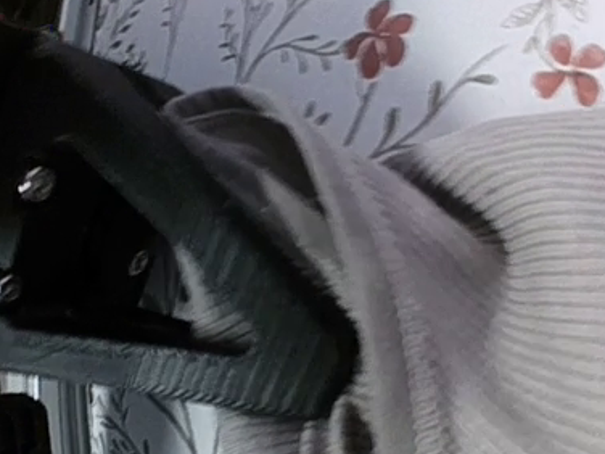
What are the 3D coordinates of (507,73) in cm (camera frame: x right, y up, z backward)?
(3.9, 3.0, -9.7)

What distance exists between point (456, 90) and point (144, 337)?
76 mm

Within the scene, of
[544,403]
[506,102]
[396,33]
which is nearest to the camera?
[544,403]

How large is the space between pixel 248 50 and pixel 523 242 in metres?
0.103

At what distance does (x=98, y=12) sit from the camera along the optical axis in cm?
24.0

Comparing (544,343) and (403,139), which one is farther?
(403,139)

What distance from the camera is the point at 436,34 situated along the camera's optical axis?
0.110 metres

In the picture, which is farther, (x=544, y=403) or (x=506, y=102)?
(x=506, y=102)

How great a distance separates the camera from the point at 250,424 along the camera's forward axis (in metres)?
0.088

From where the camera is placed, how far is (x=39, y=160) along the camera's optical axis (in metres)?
0.090

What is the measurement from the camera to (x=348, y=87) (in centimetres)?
12.3

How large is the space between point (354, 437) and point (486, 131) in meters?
0.055

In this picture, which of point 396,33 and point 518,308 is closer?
point 518,308

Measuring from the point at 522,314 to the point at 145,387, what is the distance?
0.062 m

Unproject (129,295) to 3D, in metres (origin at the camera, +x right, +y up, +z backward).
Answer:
(-0.040, -0.016, -0.123)

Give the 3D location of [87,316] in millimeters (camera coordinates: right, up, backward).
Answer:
(-44, -18, -105)

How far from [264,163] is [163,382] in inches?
1.64

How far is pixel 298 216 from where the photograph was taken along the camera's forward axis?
0.089 meters

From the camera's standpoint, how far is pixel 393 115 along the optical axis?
11.3cm

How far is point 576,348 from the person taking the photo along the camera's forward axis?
2.59 inches

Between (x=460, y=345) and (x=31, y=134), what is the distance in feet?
0.259

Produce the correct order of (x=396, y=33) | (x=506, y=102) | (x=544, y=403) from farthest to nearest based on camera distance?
(x=396, y=33) → (x=506, y=102) → (x=544, y=403)

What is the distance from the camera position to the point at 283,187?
92mm
